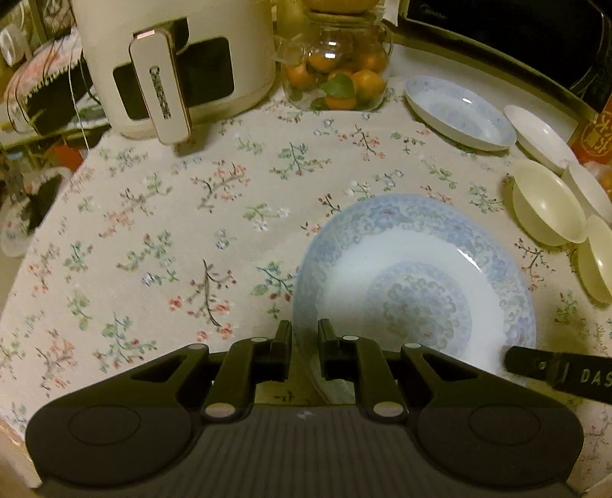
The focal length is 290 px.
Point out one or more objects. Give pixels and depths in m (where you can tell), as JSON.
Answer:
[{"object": "plain white plate", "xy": [539, 135]}, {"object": "blue-patterned plate", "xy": [417, 276], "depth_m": 0.192}, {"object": "black appliance", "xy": [509, 34]}, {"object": "cream air fryer", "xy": [176, 66], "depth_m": 0.180}]

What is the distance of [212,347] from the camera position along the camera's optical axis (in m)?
0.174

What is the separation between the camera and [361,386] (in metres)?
0.071

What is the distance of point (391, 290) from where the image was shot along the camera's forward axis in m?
0.188

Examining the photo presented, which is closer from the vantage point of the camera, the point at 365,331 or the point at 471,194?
the point at 365,331

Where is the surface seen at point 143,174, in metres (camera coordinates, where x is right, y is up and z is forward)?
(-0.164, 0.087, 0.251)

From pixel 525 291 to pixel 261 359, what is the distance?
191 mm

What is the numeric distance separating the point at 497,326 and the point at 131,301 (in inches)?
10.76

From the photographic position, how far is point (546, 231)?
199 mm

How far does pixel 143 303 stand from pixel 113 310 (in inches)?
1.15

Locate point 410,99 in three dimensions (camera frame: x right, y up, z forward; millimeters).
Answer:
(137, 204, 303)

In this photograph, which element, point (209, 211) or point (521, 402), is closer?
point (521, 402)

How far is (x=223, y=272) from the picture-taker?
0.201 meters

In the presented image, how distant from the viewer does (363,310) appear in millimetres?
181

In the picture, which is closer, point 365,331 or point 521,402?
point 521,402

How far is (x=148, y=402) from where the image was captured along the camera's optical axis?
0.057 metres

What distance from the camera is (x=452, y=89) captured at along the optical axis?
0.351 m

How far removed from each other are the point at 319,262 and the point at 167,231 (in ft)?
0.431
